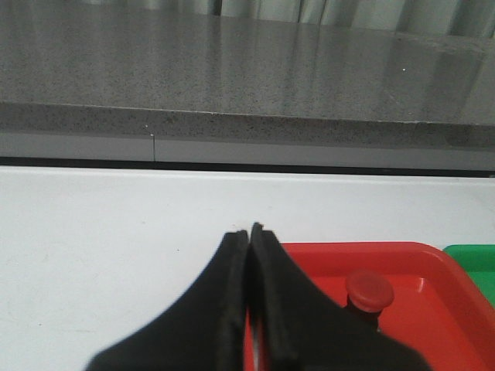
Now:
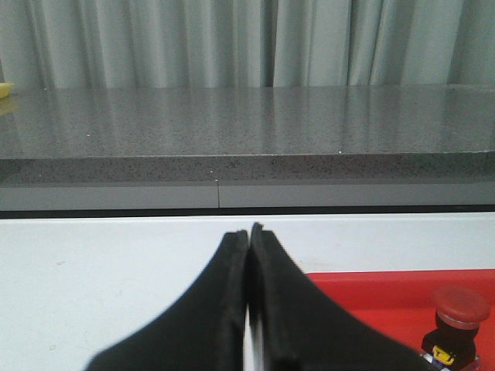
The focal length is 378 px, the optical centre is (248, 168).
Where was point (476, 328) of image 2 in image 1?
[379, 311]
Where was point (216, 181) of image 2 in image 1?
[152, 135]
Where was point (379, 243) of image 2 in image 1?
[308, 207]
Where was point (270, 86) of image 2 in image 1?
[217, 14]
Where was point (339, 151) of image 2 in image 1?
[280, 113]
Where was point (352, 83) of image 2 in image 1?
[303, 20]
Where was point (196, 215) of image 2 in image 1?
[130, 167]
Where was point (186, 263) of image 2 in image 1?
[117, 224]
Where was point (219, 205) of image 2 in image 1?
[154, 158]
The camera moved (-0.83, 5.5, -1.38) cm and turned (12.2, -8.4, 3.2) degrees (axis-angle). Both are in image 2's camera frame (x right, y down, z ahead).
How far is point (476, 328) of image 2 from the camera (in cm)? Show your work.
Match in image 1: (379, 311)
Lens distortion: small
Without the rotation = (379, 311) rotated by (-12.2, 8.4, -3.2) degrees = (477, 417)
Disparity in y = 417 - 328 = 89 px
Pixels from centre = 417 - 168 = 249 px
Depth = (focal length × move down - pixels from centre × move ahead) / disparity = (378 × 5.5 - 249 × (-1.38)) / 89 = (2079 - (-343.62)) / 89 = 2422.62 / 89 = 27.2 cm
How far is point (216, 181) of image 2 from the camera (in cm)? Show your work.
Match in image 1: (152, 135)
Lens distortion: small
Without the rotation = (152, 135) rotated by (-12.2, 8.4, -3.2) degrees = (210, 220)
Disparity in y = 220 - 181 = 39 px
Pixels from centre = 220 - 168 = 52 px
Depth = (focal length × move down - pixels from centre × move ahead) / disparity = (378 × 5.5 - 52 × (-1.38)) / 39 = (2079 - (-71.76)) / 39 = 2150.76 / 39 = 55.1 cm
